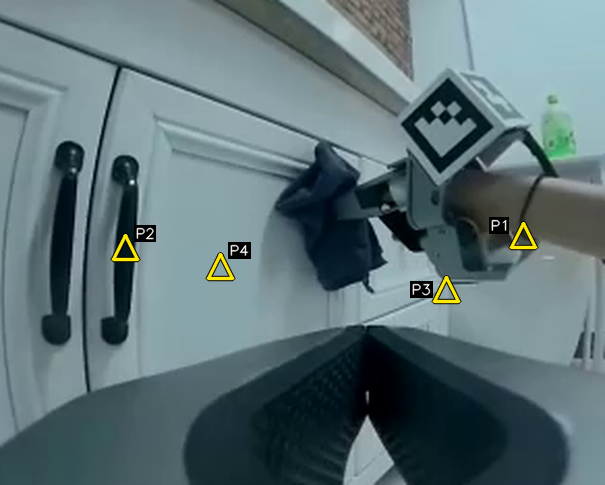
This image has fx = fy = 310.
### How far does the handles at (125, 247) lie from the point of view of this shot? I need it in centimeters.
18.9

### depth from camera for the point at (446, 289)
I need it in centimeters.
60.4

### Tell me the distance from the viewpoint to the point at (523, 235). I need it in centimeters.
21.2

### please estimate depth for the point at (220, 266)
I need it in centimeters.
26.3

